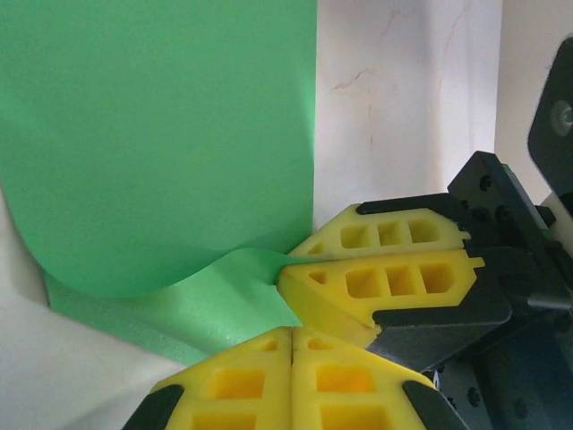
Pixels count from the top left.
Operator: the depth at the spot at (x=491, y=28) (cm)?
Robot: 45.0
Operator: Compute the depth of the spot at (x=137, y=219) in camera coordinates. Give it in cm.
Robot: 8.8
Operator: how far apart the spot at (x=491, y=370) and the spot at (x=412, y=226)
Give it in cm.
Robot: 5.9
